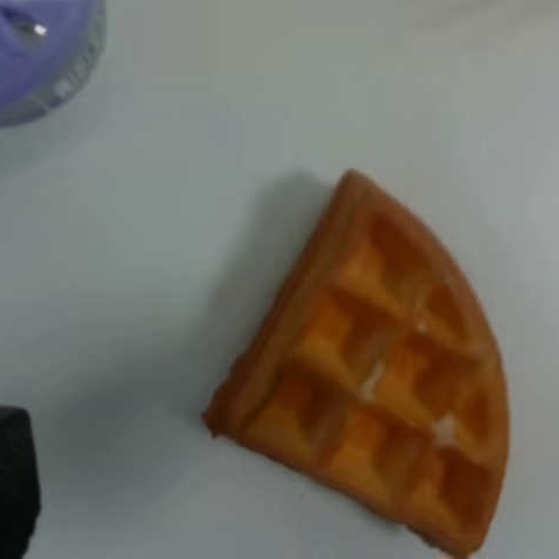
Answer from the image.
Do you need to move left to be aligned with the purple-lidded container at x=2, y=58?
Yes.
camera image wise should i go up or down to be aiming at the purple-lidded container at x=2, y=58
Up.
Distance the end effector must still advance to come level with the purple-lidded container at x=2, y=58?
0.047 meters.
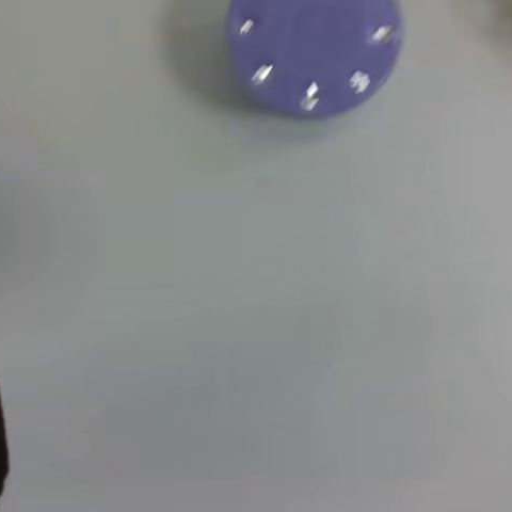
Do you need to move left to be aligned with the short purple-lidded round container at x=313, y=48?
No.
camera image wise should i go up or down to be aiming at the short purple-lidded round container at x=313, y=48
Up.
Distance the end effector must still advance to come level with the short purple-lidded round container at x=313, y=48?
0.211 meters.
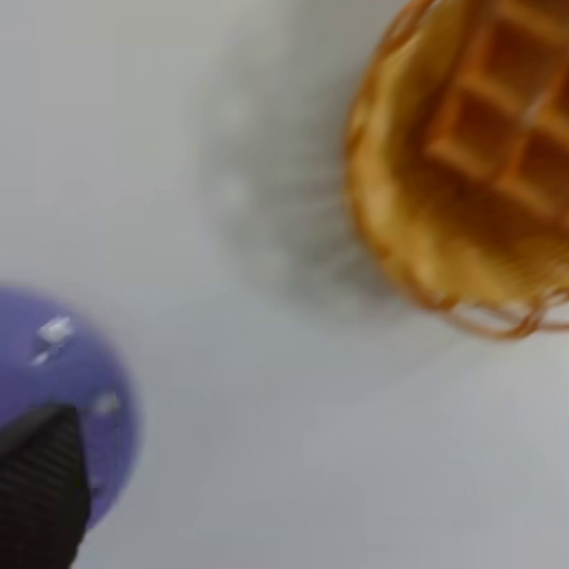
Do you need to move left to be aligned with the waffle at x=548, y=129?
No.
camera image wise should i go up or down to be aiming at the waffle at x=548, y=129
Up.
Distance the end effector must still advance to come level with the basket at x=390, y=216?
0.115 meters.
